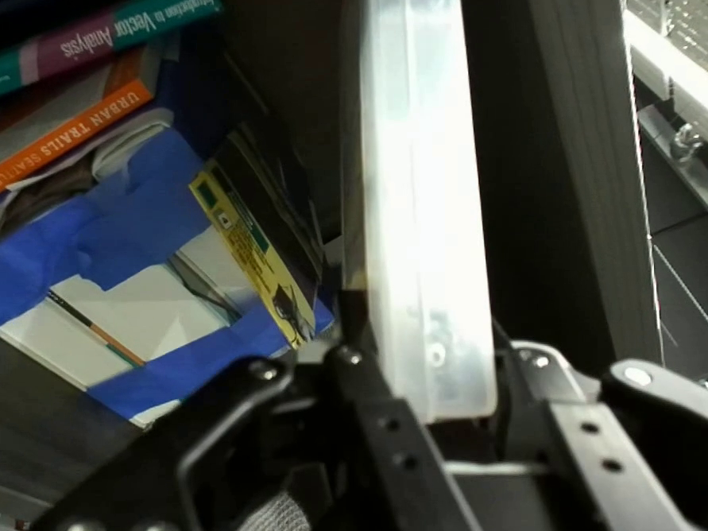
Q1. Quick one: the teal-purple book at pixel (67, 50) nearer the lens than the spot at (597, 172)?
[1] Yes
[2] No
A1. [2] No

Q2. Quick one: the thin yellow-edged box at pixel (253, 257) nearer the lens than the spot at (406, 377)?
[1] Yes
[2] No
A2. [2] No

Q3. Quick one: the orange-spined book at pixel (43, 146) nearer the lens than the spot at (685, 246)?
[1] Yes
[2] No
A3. [1] Yes

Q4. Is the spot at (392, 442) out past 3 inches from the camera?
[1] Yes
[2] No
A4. [1] Yes

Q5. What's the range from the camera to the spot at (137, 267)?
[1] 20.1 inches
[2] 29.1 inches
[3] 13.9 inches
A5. [3] 13.9 inches

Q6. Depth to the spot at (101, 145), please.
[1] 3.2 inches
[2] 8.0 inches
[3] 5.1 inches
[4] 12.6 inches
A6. [4] 12.6 inches

